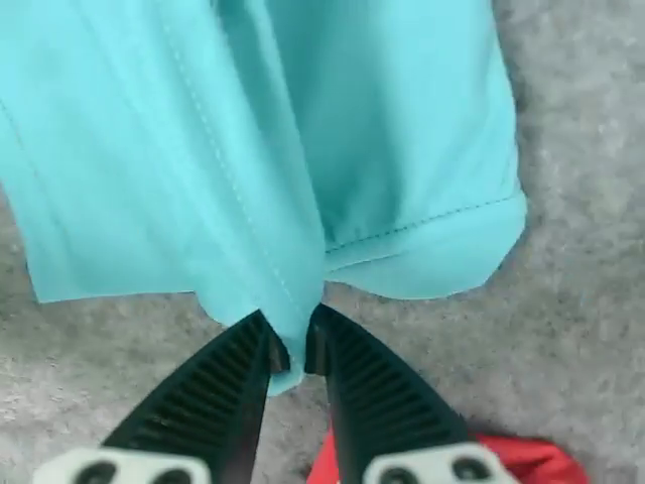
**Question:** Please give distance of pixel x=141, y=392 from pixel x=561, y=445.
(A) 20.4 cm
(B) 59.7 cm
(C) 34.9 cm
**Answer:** (A)

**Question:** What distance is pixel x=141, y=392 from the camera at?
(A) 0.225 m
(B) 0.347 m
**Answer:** (A)

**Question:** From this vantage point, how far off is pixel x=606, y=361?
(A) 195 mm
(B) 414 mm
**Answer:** (A)

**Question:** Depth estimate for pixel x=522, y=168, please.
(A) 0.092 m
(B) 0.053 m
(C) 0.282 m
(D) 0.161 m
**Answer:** (D)

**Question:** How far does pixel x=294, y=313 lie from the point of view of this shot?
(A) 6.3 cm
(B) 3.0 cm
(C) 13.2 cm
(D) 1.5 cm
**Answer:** (C)

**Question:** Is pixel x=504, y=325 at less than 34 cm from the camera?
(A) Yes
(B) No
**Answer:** (A)

